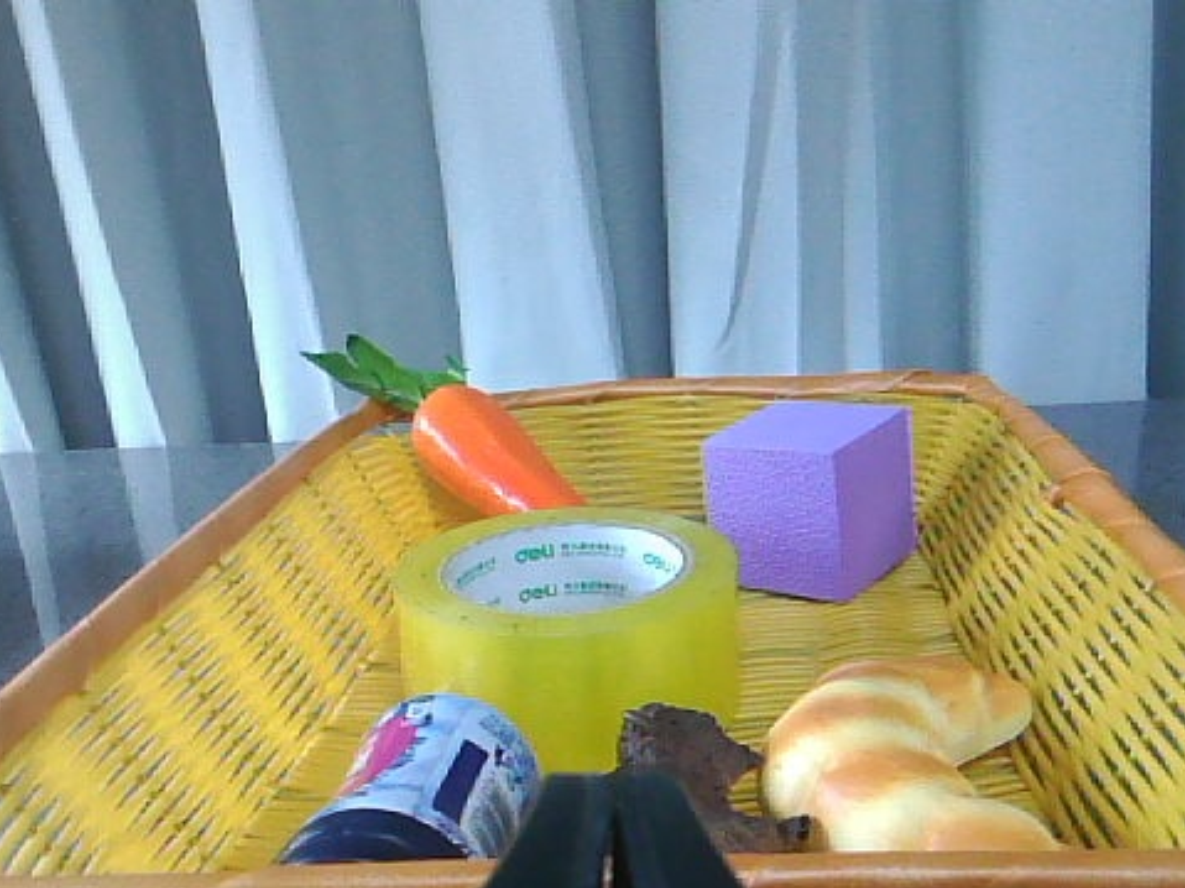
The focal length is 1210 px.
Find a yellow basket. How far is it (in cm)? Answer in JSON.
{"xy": [1114, 876], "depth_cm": 18.9}
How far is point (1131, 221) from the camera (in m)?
0.678
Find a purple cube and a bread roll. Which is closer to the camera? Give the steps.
Purple cube: pixel (812, 500), depth ≈ 45.2 cm
Bread roll: pixel (891, 758), depth ≈ 28.0 cm
Compare the depths: 28.0 < 45.2
Answer: bread roll
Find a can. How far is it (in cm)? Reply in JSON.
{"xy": [419, 782], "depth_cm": 28.1}
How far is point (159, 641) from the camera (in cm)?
34.5
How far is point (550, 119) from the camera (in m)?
0.697
